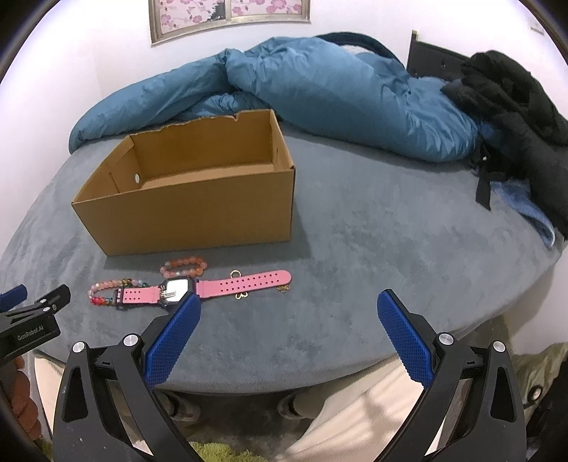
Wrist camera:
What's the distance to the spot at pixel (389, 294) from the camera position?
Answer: 3.8 inches
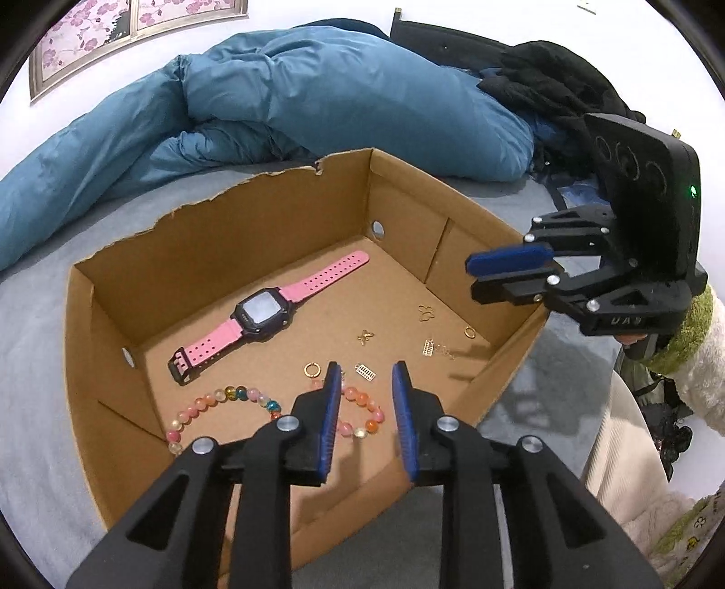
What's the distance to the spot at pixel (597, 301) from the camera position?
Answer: 4.1 inches
